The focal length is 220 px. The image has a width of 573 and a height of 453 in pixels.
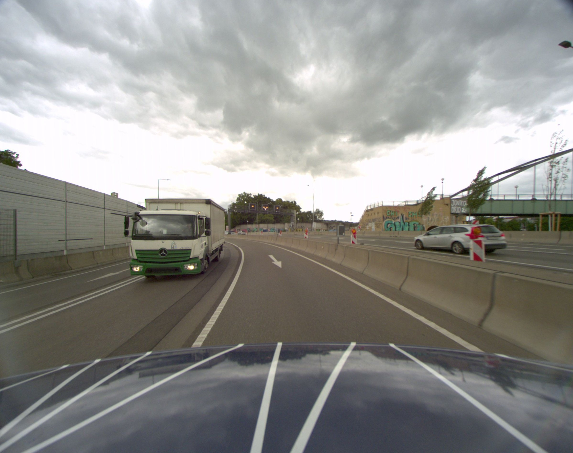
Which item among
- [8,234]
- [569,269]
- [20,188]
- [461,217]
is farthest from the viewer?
[461,217]

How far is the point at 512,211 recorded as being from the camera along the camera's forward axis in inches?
1301

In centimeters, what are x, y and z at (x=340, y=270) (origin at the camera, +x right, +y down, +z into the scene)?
(214, 176, 876)

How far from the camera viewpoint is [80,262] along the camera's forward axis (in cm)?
1178

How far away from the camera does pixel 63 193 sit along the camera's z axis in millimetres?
12295

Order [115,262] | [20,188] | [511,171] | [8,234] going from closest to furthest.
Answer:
[8,234]
[20,188]
[115,262]
[511,171]

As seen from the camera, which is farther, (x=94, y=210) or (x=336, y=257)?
(x=94, y=210)

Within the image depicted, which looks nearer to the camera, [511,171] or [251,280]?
[251,280]

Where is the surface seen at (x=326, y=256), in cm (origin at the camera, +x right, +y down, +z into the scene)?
(208, 157, 1132)

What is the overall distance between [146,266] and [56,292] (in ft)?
9.94

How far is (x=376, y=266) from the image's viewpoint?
666 cm

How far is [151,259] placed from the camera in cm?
712

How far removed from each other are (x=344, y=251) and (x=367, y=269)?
2231 mm

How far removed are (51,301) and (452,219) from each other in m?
41.0

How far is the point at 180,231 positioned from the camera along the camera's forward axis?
866cm

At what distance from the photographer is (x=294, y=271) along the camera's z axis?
8.95 m

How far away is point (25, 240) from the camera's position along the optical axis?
32.8ft

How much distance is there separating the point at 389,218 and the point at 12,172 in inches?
1427

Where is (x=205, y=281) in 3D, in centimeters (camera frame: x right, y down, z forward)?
(-287, 195, 753)

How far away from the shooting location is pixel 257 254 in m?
15.5

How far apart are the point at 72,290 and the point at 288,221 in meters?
64.3

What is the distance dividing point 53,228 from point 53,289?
6.39m
